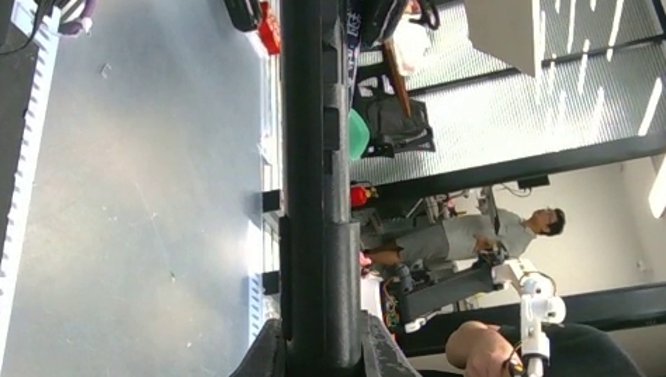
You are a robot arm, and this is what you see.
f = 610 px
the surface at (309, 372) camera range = 9.9 cm
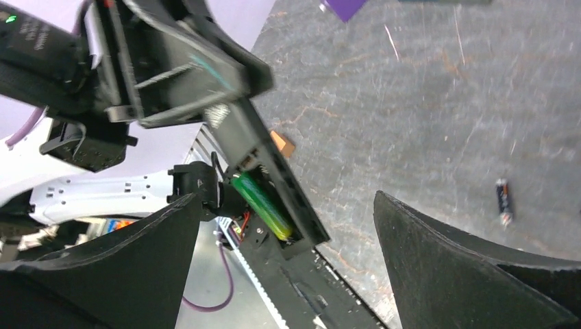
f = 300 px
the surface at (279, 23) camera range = 64.7 cm
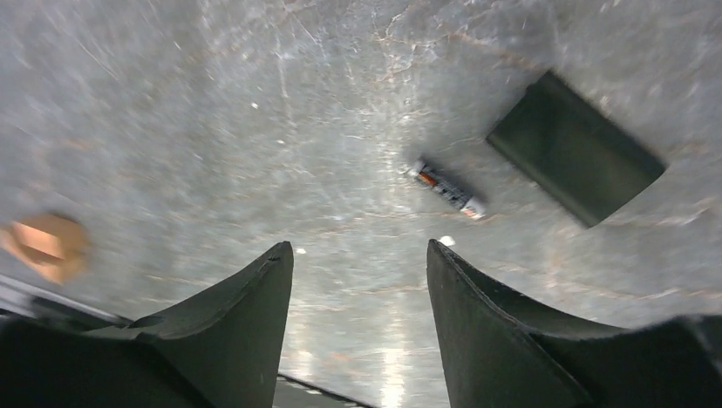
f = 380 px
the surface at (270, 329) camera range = 11.3 cm
